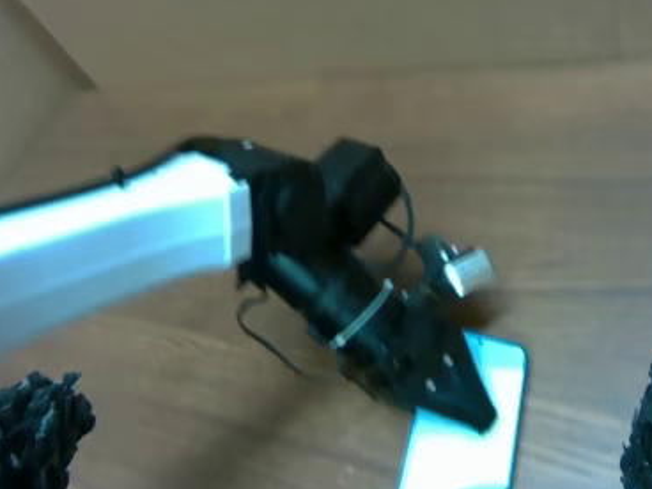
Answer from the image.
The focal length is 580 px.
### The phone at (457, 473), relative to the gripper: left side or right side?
Right for the phone at (457, 473).

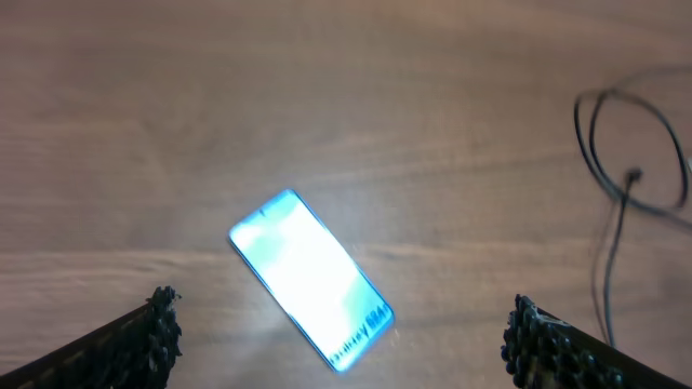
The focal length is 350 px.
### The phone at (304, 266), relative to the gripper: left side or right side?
Left for the phone at (304, 266).

